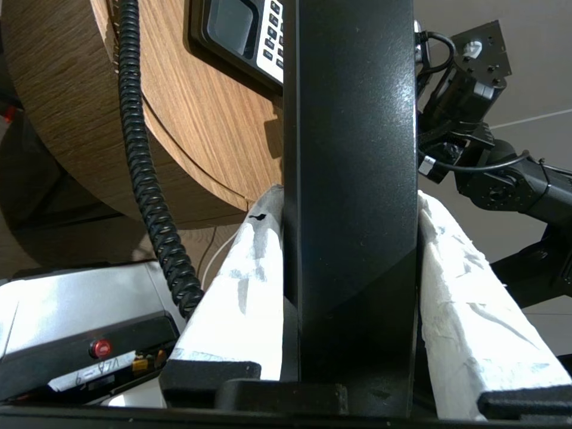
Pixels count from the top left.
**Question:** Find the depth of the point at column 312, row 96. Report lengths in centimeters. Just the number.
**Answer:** 11.1

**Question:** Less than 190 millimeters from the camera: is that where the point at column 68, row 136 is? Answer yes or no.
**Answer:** No

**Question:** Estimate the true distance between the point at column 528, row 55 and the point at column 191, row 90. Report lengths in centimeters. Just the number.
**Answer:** 83.6

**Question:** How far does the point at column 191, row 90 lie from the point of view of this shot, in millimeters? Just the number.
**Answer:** 392

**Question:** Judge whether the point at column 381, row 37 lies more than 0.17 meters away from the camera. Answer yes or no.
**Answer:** No

